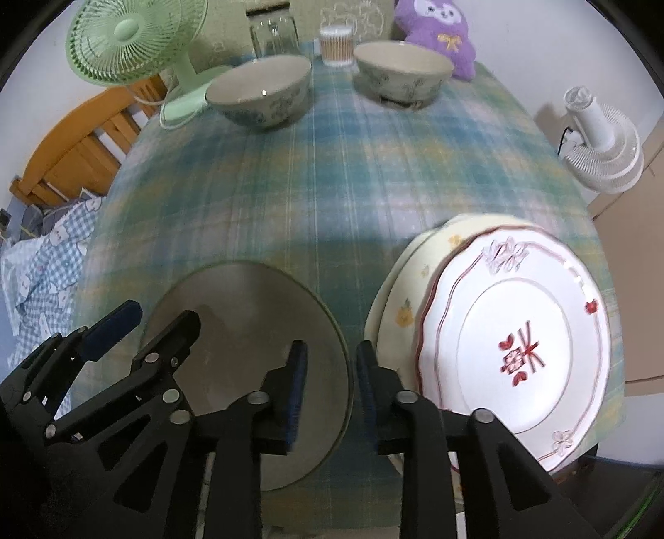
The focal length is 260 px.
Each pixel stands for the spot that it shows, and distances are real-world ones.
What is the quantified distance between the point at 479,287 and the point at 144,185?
1.284 feet

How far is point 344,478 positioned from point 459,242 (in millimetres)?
186

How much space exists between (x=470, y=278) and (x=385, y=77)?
230 millimetres

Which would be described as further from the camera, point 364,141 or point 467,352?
point 364,141

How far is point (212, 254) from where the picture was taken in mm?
213

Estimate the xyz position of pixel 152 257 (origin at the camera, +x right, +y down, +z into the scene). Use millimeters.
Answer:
(-187, -28, 220)

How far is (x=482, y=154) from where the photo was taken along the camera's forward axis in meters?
0.23

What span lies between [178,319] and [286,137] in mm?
234

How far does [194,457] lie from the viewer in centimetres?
5.3

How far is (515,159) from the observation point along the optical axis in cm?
22.9

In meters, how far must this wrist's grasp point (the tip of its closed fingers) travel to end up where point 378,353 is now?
0.03

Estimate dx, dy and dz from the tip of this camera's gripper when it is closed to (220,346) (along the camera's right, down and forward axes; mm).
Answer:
(-67, 0, 10)

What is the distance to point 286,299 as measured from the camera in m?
0.12

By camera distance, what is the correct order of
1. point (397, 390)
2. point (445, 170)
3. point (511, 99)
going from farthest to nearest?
1. point (511, 99)
2. point (445, 170)
3. point (397, 390)

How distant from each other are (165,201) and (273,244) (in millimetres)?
161

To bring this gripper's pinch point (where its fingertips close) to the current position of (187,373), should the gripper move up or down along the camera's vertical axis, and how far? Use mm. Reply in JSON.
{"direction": "down", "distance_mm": 19}

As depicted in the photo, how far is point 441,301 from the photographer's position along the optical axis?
13.6 centimetres

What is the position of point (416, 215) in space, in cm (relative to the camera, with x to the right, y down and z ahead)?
(7.5, -6.0, 21.0)

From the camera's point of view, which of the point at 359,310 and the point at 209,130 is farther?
the point at 209,130

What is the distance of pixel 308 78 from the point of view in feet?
0.67

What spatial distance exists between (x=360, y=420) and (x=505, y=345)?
11.5 cm

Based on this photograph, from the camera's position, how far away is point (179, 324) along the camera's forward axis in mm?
116

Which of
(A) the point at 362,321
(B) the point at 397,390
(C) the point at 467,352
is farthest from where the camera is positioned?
(A) the point at 362,321

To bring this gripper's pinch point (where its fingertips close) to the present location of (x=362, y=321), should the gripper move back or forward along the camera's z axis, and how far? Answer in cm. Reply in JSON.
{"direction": "forward", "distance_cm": 5.6}

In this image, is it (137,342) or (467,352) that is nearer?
(467,352)

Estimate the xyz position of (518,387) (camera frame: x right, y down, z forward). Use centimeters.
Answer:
(13.2, 7.3, 13.3)

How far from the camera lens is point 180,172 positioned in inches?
10.11
